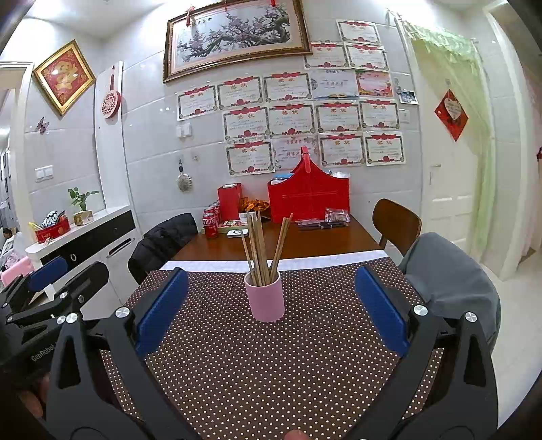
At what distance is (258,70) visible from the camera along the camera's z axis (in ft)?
3.415

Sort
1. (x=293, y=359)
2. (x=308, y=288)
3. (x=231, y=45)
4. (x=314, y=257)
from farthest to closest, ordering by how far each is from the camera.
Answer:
(x=231, y=45)
(x=314, y=257)
(x=308, y=288)
(x=293, y=359)

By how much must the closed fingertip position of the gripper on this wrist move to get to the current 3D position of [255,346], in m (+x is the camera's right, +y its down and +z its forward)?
(-0.035, 0.248, 0.235)

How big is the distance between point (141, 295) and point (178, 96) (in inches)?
46.29

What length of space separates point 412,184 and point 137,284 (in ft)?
6.858

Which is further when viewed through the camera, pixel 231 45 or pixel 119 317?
pixel 231 45

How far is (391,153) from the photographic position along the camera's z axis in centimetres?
110.6

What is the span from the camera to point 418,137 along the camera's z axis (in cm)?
105.7

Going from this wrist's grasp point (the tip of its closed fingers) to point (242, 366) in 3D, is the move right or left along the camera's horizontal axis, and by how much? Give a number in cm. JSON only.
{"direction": "left", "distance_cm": 5.8}

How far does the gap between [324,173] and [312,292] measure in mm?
619

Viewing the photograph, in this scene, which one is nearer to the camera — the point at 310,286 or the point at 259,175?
the point at 310,286

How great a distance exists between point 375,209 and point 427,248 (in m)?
0.555

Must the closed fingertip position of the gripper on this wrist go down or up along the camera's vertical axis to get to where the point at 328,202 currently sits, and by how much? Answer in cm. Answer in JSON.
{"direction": "up", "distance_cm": 6.7}

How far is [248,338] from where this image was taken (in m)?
0.385

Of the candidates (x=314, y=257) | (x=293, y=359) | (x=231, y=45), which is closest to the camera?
(x=293, y=359)

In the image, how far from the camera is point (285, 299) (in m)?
0.503

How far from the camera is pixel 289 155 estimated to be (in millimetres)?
1171

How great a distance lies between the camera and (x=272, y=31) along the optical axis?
0.942m

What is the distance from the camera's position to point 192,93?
110.3 centimetres

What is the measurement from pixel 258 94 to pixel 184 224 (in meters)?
0.840

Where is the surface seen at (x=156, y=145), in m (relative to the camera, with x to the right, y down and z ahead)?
(-0.776, -0.432, 1.210)

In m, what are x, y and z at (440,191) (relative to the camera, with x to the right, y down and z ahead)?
(1.299, -0.133, 1.218)

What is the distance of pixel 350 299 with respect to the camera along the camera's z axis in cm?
46.5

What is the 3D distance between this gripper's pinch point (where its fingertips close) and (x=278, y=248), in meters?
0.336

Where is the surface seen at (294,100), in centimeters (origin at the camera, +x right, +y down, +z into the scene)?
(13.0, -62.1, 107.9)

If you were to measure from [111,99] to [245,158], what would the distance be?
1.165 m

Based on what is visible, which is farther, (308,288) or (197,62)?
(197,62)
